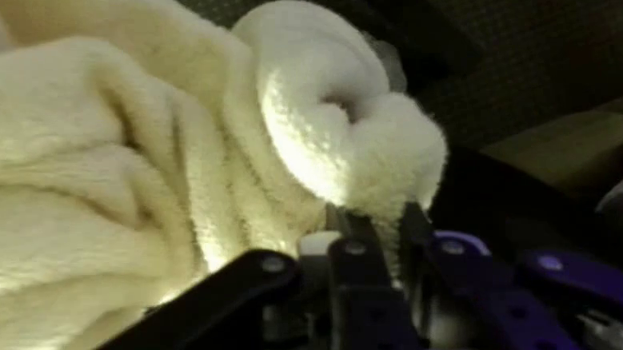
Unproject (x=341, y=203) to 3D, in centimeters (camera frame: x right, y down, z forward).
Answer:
(0.8, 0.7, 15.5)

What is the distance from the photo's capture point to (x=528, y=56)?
1263mm

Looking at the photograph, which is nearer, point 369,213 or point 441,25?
point 369,213

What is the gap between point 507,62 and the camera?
1.26 meters

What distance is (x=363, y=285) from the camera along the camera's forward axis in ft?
0.36

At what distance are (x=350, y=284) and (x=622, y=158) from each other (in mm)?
798

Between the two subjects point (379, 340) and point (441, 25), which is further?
point (441, 25)

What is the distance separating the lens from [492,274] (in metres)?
0.12

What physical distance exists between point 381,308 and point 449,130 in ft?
3.91

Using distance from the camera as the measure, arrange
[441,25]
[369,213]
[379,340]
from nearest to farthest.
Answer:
1. [379,340]
2. [369,213]
3. [441,25]

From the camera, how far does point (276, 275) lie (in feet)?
0.39

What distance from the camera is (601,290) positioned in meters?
0.12

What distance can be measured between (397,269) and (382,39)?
3.621 feet

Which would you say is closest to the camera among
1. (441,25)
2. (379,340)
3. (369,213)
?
(379,340)

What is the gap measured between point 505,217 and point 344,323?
672mm

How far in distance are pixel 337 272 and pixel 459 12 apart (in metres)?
1.22

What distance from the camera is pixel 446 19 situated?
1166mm

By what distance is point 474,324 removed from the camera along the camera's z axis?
0.11m

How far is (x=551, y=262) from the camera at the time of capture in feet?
0.41

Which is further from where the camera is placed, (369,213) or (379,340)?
(369,213)

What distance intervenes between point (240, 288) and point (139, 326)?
2.1 cm

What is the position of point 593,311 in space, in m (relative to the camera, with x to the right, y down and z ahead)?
(0.053, 0.026, 0.116)

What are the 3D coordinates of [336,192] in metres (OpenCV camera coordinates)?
(0.006, 0.005, 0.156)
